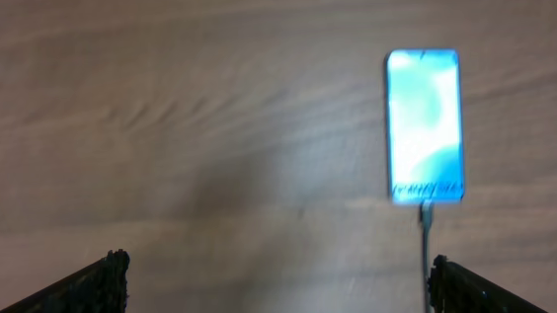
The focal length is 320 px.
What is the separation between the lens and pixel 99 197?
33.2 centimetres

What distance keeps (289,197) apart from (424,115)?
16.3cm

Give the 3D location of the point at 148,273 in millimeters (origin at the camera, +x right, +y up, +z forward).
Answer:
(-133, -119, 326)

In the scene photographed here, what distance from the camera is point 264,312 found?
0.323m

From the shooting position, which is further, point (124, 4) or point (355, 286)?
point (124, 4)

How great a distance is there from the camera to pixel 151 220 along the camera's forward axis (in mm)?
330

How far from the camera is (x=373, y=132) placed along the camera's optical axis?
0.337 m

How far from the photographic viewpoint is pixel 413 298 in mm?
324

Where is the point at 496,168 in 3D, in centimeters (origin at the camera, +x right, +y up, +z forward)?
(23.0, -1.3, 33.4)

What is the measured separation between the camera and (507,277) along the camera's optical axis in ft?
1.067

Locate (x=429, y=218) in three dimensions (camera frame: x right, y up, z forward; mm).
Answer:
(155, -64, 326)

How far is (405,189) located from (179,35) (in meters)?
0.287

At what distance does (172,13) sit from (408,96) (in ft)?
0.871

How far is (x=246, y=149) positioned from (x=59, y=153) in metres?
0.195

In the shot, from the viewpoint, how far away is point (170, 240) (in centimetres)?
32.9

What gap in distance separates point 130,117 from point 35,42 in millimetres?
132

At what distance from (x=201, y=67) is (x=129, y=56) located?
0.078 metres

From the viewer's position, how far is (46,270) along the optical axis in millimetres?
327

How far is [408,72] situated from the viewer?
33.3 centimetres
